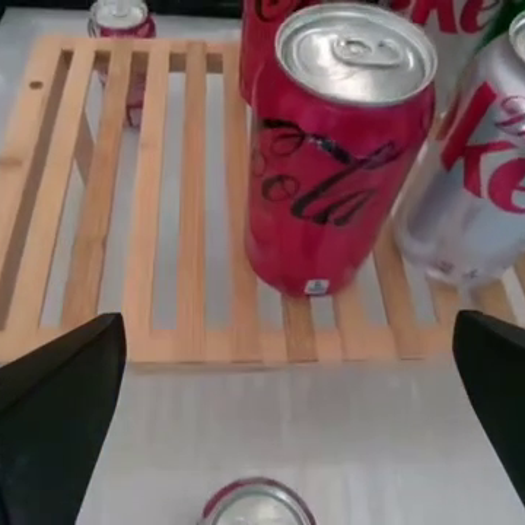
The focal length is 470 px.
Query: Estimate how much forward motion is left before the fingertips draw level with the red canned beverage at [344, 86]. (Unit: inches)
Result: About 2.4 in, forward only.
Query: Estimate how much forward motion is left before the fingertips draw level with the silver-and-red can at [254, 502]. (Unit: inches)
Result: About 3.2 in, forward only.
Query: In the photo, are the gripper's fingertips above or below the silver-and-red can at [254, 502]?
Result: In the photo, the gripper's fingertips are above the silver-and-red can at [254, 502].
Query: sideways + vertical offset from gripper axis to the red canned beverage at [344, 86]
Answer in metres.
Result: You'd move 0.020 m to the right and 0.055 m up.
